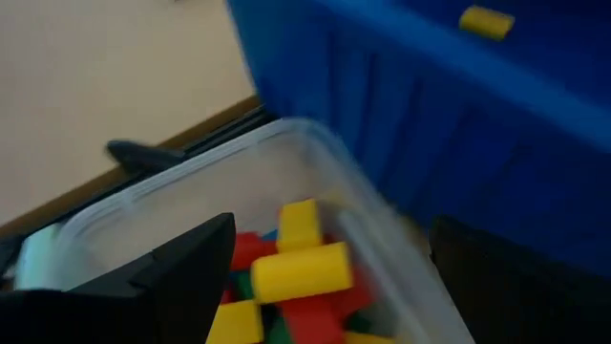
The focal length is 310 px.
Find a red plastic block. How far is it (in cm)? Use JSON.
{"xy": [312, 324], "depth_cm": 19.8}
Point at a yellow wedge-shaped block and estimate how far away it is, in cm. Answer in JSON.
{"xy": [300, 235], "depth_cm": 21.9}
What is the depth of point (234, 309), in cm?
21.1
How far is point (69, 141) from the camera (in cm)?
41.9
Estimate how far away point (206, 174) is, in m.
0.206
